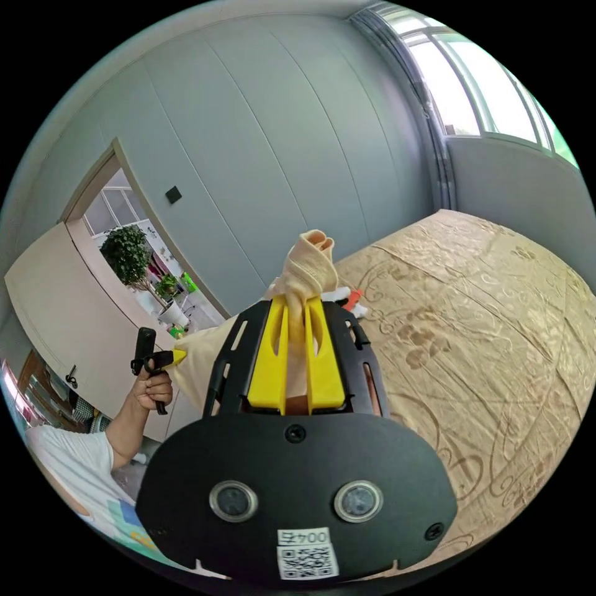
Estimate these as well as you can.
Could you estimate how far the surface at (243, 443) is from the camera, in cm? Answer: About 4.1 cm.
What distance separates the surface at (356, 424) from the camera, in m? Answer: About 0.046 m.
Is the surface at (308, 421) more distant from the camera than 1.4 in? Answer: Yes.
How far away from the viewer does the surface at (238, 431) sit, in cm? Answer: About 4.4 cm.
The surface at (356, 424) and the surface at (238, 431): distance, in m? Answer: About 0.038 m.
